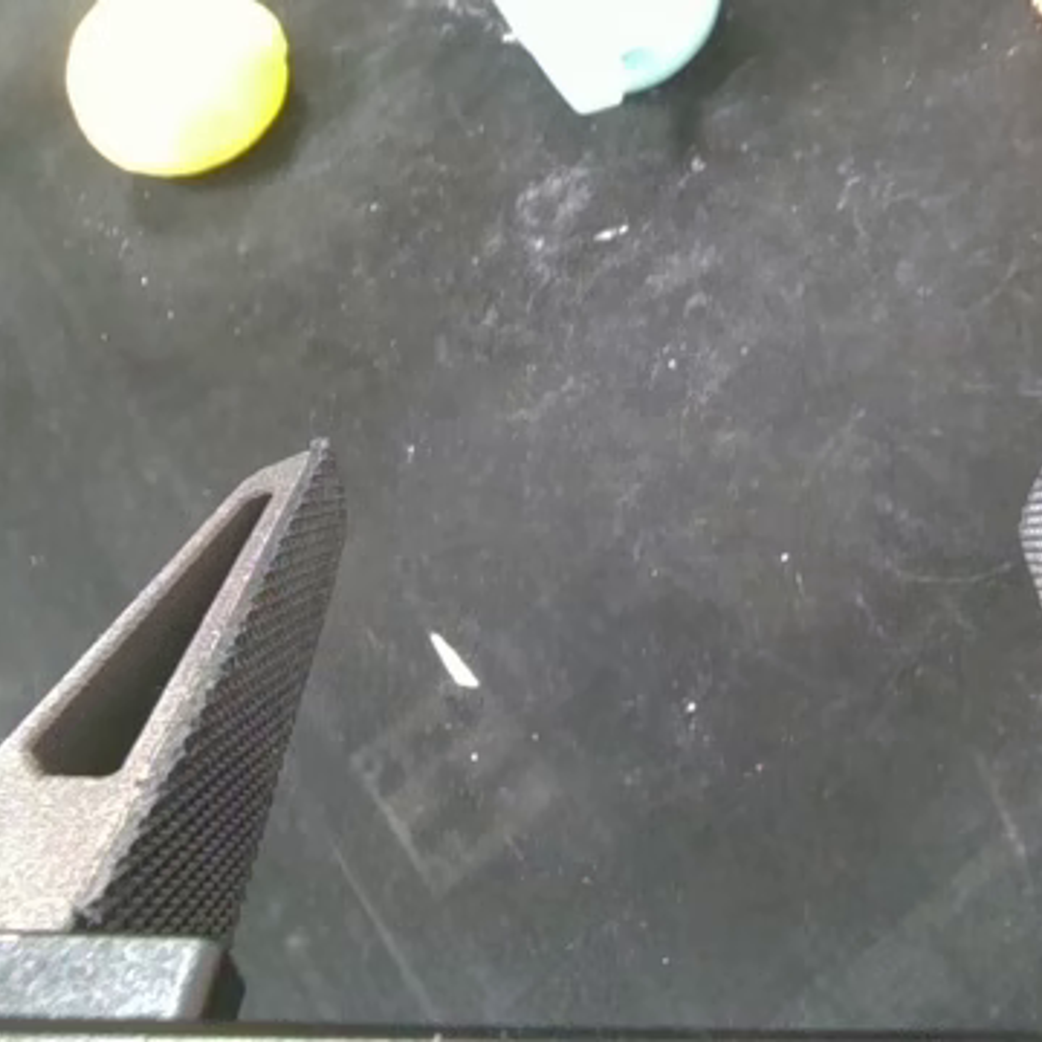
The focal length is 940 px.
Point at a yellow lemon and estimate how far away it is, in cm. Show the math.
Location: (178, 73)
Endpoints: (68, 88), (285, 88)
Size in pixels = 285 - 68 = 217 px
Actual size ≈ 7.8 cm
Depth = focal length × actual size / size in pixels = 940 × 7.8 / 217 = 33.8 cm
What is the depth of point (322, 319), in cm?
33.9
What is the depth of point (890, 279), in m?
0.282
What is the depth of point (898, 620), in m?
0.254
